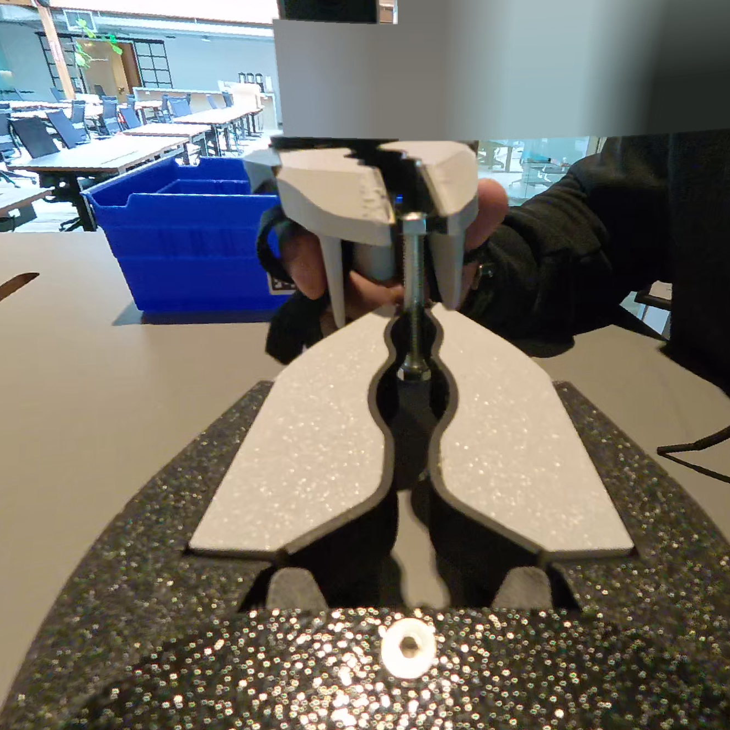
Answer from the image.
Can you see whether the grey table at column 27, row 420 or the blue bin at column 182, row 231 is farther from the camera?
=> blue bin
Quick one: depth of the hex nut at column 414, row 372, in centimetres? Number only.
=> 13.2
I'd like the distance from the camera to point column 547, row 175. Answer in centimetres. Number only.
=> 409.8
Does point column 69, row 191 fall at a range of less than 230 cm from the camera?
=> no
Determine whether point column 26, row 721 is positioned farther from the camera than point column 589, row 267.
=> no
